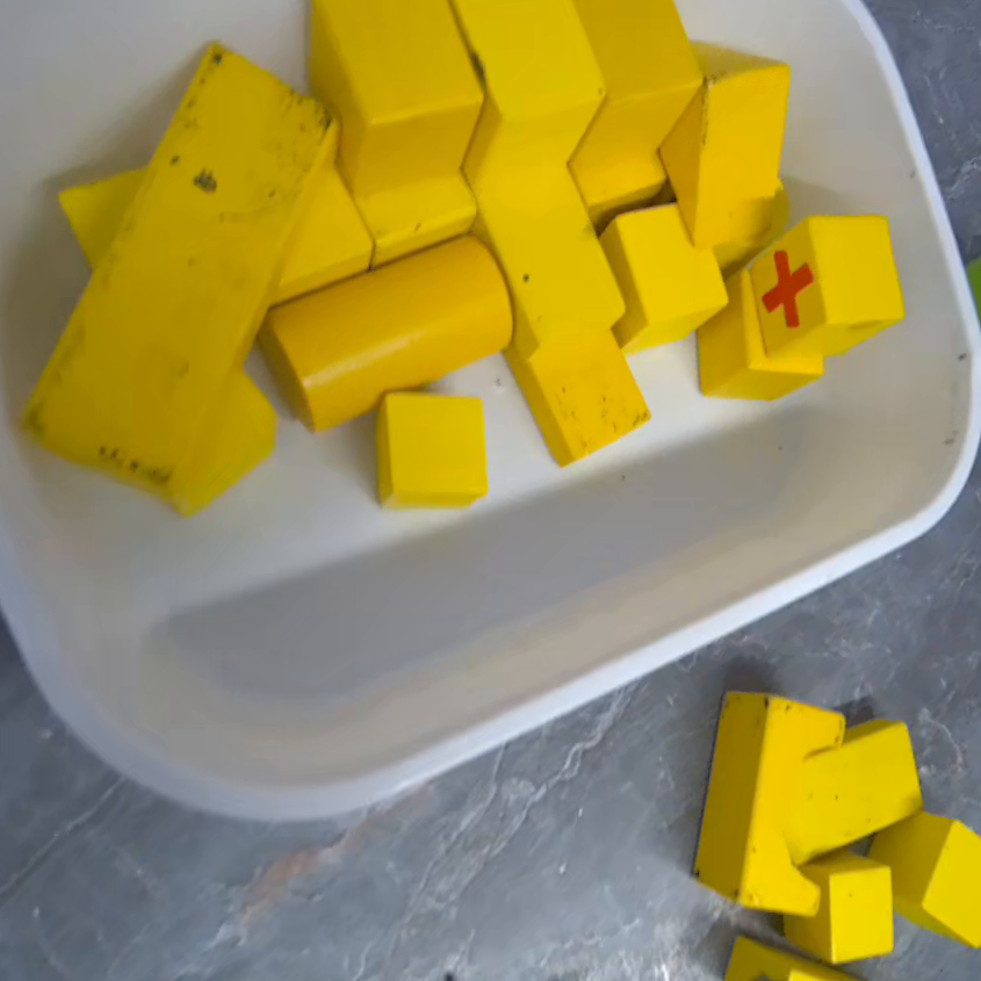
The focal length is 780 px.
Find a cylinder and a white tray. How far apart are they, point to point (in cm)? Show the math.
Cylinder: pixel (384, 329), depth ≈ 19.8 cm
White tray: pixel (309, 656), depth ≈ 21.2 cm
Difference in the image plane ≈ 8.2 cm
Depth difference = 21.2 − 19.8 = 1.4 cm
Distance = √(difference in the image plane² + depth difference²) = √(8.2² + 1.4²) = 8.3 cm
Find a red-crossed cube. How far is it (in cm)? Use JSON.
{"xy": [826, 282], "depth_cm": 21.5}
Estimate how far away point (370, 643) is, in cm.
21.9
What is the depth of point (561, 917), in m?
0.24
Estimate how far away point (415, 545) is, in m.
0.23
